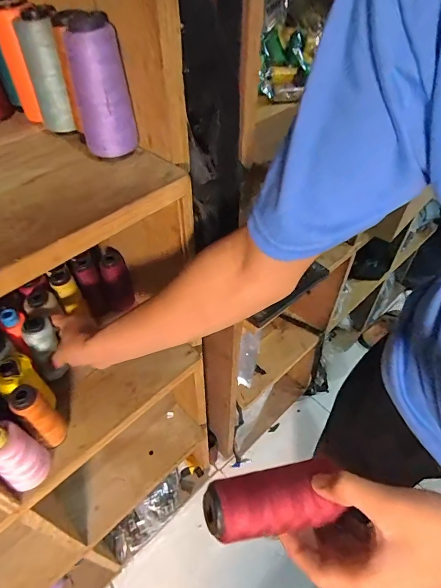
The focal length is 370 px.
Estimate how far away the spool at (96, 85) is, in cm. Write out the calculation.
Edge pixels: (85, 11), (115, 158)
Physical size: about 14.2 cm
Size in the image = sqrt((115 - 85)^2 + (158 - 11)^2) = 150 px
Distance from the camera = focal length * physical size / size in the image = 370 * 14.2 / 150 = 35.0 cm
